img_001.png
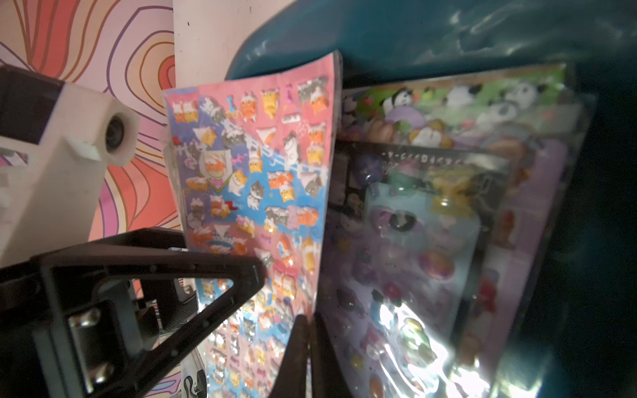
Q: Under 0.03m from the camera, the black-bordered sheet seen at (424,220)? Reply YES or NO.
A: NO
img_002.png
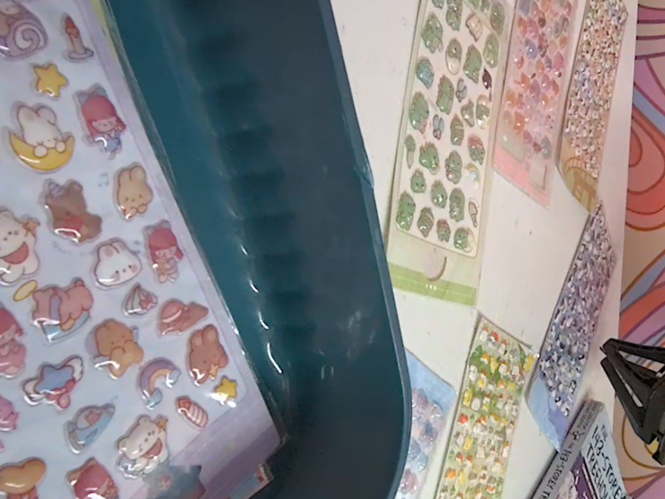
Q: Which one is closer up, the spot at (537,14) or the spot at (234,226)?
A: spot at (234,226)
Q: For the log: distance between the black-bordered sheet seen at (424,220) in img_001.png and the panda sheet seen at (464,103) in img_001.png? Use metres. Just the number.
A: 0.039
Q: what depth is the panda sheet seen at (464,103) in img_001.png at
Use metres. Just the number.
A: 0.069
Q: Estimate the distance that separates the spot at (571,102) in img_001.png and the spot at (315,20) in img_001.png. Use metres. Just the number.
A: 0.081
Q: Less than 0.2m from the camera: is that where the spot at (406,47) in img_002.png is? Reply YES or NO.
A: NO
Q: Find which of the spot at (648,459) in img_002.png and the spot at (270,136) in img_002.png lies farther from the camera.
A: spot at (648,459) in img_002.png
